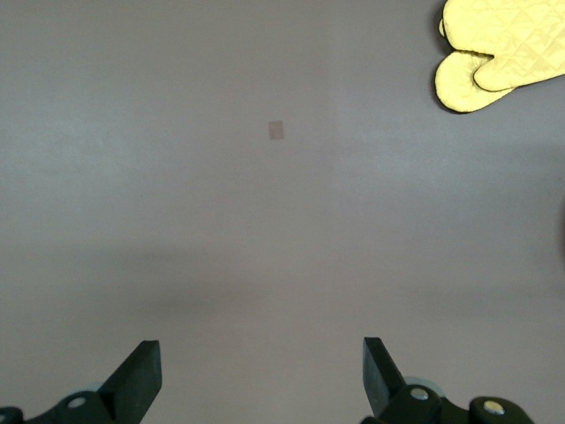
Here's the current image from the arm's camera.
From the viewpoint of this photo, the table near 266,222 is 573 millimetres away.
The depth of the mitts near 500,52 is 524 millimetres.
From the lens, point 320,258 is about 579 millimetres away.
